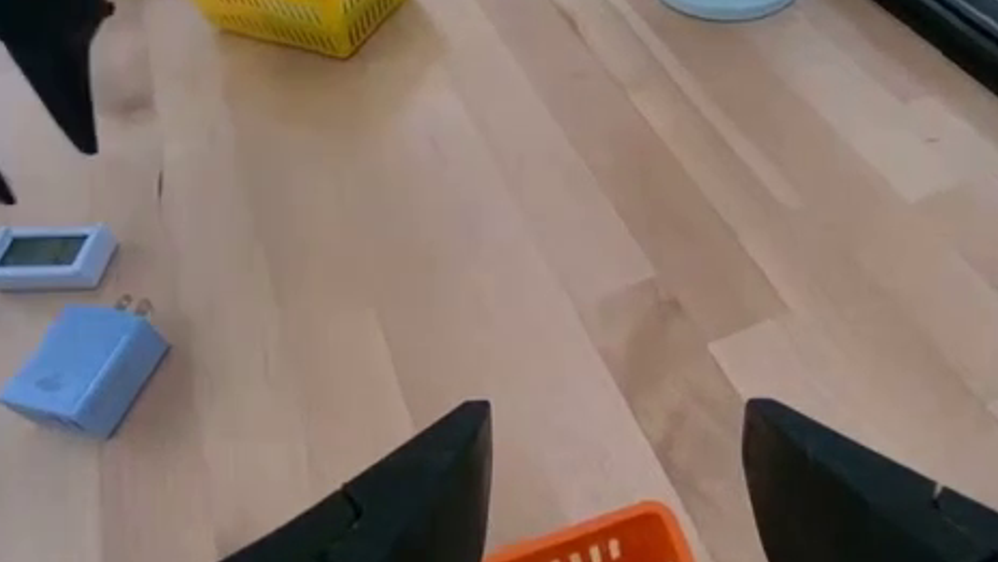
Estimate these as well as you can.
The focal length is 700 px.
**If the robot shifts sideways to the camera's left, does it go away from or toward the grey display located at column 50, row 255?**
toward

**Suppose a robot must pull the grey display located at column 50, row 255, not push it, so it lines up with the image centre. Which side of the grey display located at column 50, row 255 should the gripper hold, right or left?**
right

